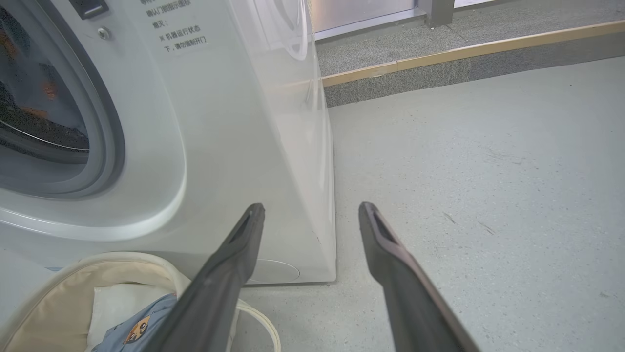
1. closer to camera: the surface at <455, 291> or the washing machine at pixel <234, 122>?
washing machine at pixel <234, 122>
2. depth check: the surface at <390, 20> beyond the surface at <287, 316>? (yes/no)
yes
3. Identify the one closer to the camera: the surface at <190, 138> or the surface at <514, 199>.
surface at <190, 138>
